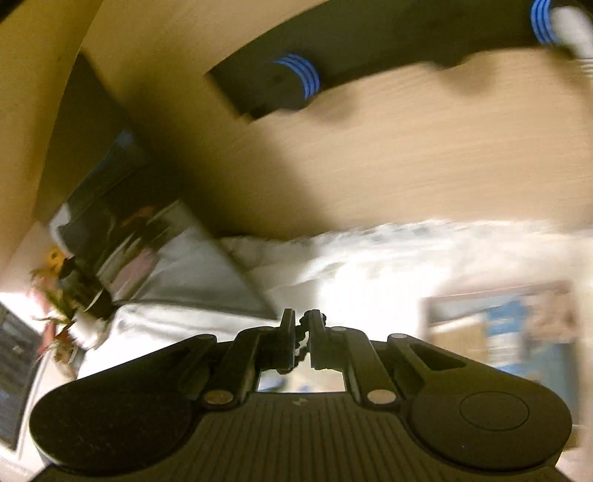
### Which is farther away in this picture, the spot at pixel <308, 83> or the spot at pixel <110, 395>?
The spot at pixel <308, 83>

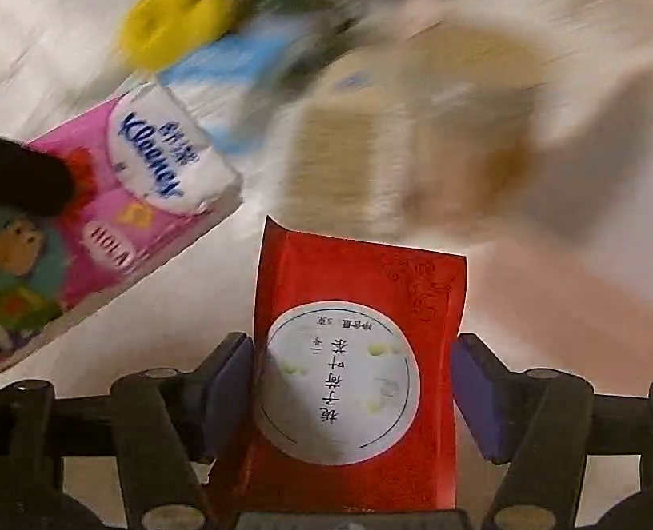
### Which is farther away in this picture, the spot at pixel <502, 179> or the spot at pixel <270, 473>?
The spot at pixel <502, 179>

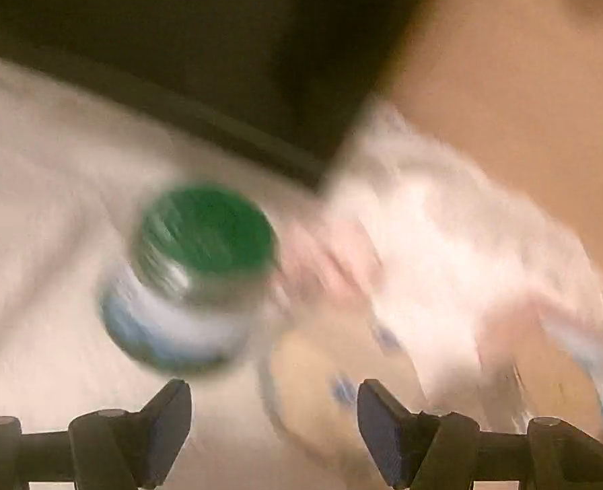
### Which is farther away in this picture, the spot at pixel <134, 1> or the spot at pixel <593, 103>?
The spot at pixel <593, 103>

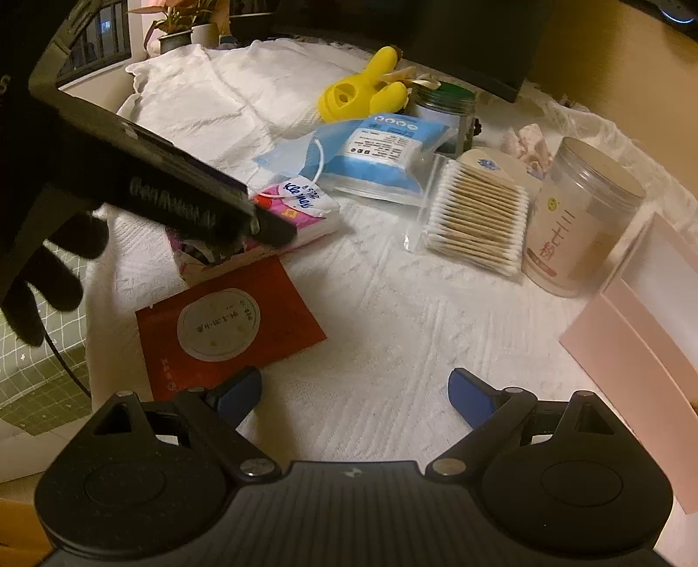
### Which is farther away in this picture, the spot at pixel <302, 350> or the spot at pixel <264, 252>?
The spot at pixel <264, 252>

